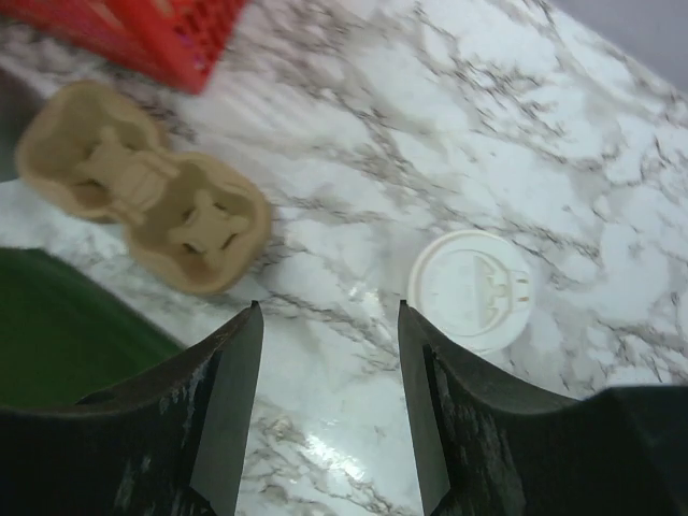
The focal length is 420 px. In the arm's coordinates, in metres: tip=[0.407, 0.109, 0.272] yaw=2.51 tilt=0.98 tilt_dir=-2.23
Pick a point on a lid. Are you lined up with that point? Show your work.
Lid: at (469, 282)
Where the gripper would land, going straight down: (333, 310)
Error right in the image ≈ 0.093 m
Error up in the image ≈ 0.018 m
Image right, in the arm's axes = (cos(yaw), sin(yaw)) = (cos(2.51), sin(2.51)) = (-0.807, 0.590)
Image up, in the arm's axes = (-sin(yaw), cos(yaw)) = (-0.590, -0.807)
Move = error right * image right + error up * image up = 0.093 * (-0.807, 0.590) + 0.018 * (-0.590, -0.807) = (-0.086, 0.040) m
Target = tip + move = (0.407, 0.109) + (-0.086, 0.040) = (0.321, 0.149) m
Distance to move = sqrt((-0.086)^2 + 0.040^2) = 0.095 m
Lined up (within 0.02 m)? 0.095 >= 0.02, so no
